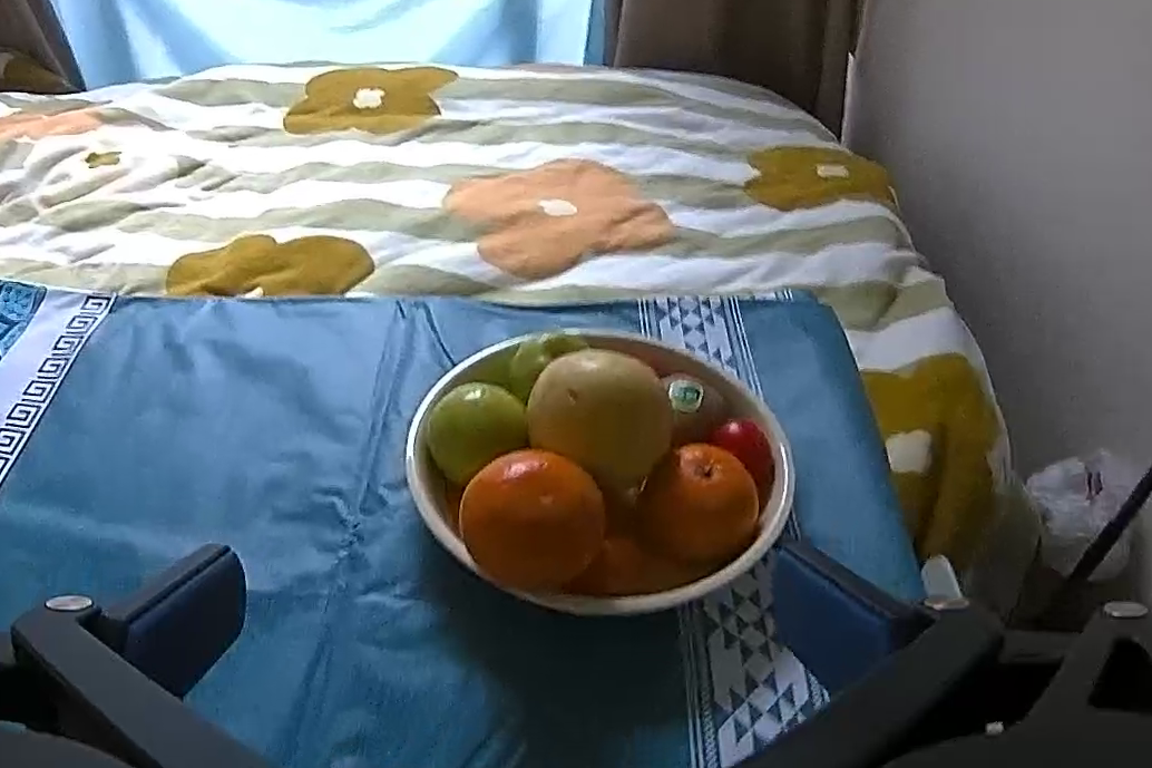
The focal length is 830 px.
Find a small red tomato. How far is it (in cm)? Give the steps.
Pixel: (741, 438)
Opposite edges: (723, 423), (772, 472)
Size in pixels = √((772 - 723)² + (472 - 423)²) = 69 px
Real size ≈ 3.8 cm
Depth = focal length × real size / size in pixels = 830 × 3.8 / 69 = 45.7 cm
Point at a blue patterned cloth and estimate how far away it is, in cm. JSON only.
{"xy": [245, 423], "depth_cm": 49.2}
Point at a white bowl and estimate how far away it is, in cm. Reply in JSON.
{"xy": [425, 478], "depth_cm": 41.8}
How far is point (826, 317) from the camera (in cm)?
56.6
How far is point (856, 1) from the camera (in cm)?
140.2
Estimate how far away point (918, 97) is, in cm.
124.8
